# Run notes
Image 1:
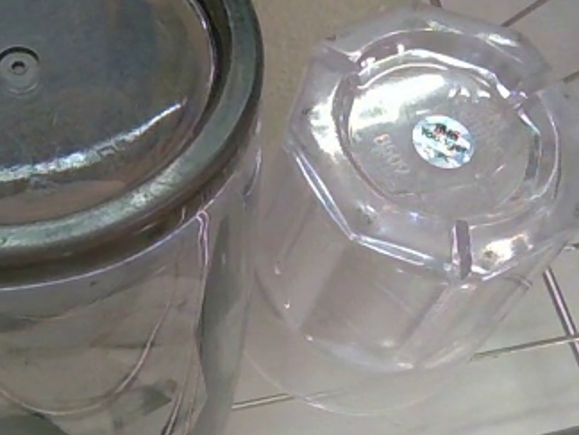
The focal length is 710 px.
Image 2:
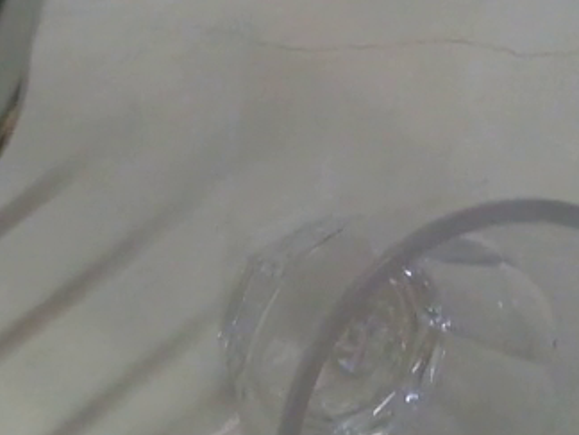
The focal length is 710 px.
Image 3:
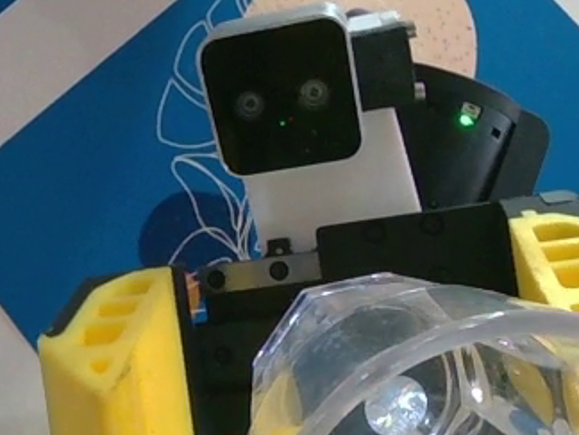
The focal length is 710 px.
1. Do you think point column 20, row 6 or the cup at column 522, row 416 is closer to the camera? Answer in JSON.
{"result": "cup at column 522, row 416"}
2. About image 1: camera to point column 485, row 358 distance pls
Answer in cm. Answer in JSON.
{"result_cm": 25.2}
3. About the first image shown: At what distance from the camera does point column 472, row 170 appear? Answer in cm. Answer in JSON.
{"result_cm": 14.9}
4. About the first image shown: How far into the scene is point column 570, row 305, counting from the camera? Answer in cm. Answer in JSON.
{"result_cm": 26.8}
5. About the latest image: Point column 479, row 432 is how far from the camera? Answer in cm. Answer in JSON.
{"result_cm": 12.7}
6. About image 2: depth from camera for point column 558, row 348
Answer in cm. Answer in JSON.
{"result_cm": 16.9}
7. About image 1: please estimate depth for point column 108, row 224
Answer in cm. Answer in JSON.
{"result_cm": 8.3}
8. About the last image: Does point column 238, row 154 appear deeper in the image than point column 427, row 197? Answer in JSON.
{"result": false}
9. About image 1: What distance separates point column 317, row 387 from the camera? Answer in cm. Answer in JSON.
{"result_cm": 23.6}
